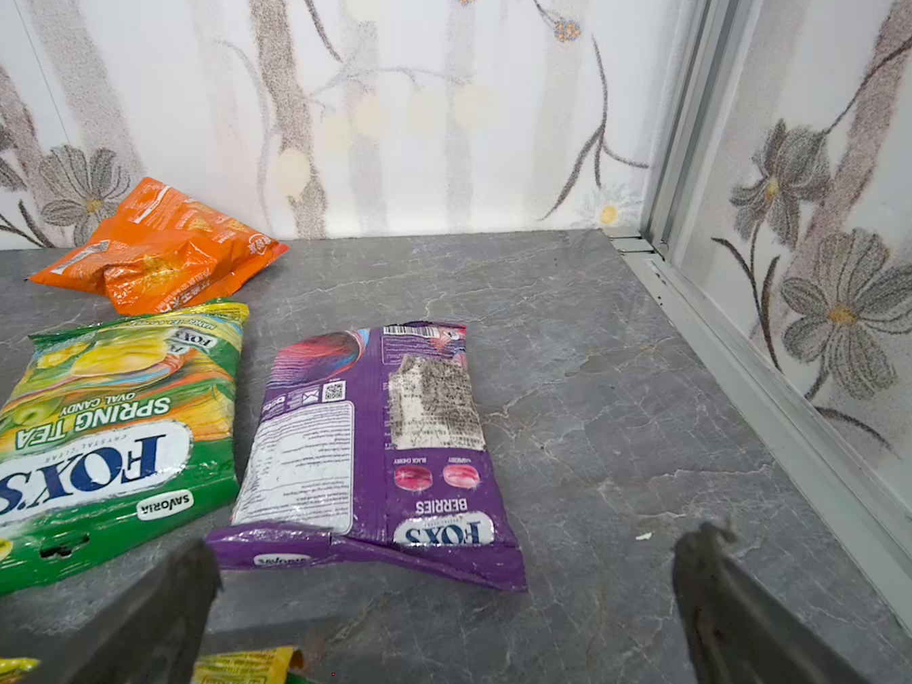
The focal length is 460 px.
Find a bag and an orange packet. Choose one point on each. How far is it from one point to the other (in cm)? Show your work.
Bag: pixel (370, 475), depth ≈ 21.5 cm
Orange packet: pixel (172, 255), depth ≈ 36.0 cm
Difference in the image plane ≈ 20.9 cm
Depth difference = 36.0 - 21.5 = 14.5 cm
Distance = √(difference in the image plane² + depth difference²) = √(20.9² + 14.5²) = 25.4 cm
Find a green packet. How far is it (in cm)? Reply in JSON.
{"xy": [99, 461], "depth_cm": 22.3}
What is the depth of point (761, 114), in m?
0.358
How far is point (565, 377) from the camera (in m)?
0.309
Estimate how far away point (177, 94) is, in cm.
42.8
